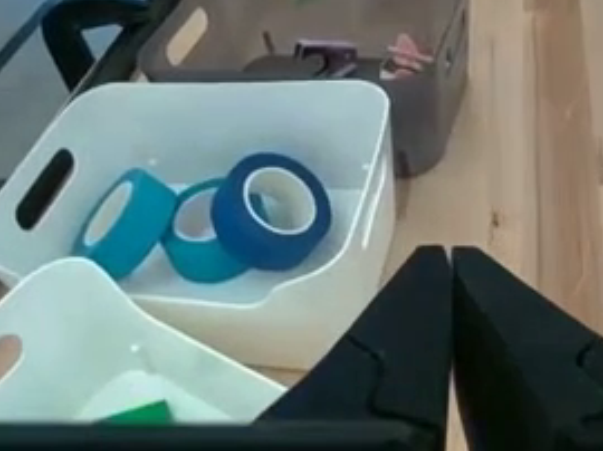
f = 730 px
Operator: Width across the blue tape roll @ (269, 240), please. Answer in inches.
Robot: 2.5
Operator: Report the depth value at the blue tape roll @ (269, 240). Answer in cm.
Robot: 37.3
